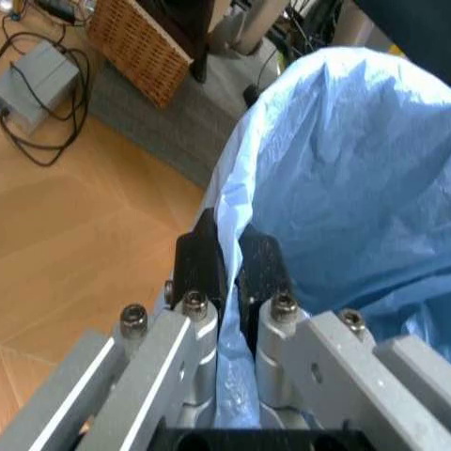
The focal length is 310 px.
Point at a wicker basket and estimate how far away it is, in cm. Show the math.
Location: (127, 35)
Opposite edges: (117, 67), (158, 26)
Span in the image = sqrt((158 - 117)^2 + (67 - 26)^2) = 58 px
Physical span: about 17.6 cm
Distance from the camera = focal length * physical span / span in the image = 310 * 17.6 / 58 = 94.1 cm
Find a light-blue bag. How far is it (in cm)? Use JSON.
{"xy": [363, 162], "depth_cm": 17.2}
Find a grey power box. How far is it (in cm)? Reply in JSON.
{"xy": [50, 72], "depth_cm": 92.2}
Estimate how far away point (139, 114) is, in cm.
98.1
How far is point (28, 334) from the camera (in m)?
0.670
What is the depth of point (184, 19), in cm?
92.2
